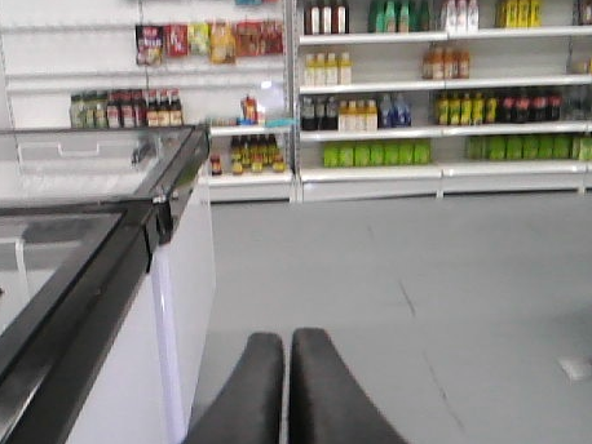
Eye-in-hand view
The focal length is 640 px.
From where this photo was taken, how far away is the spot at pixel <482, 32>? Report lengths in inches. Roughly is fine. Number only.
155
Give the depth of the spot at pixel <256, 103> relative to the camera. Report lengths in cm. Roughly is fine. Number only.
421
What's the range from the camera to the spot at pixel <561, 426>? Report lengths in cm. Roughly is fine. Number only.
180
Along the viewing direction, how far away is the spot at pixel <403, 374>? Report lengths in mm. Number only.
2067
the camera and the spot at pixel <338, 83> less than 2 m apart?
no
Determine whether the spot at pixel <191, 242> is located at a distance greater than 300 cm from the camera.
no
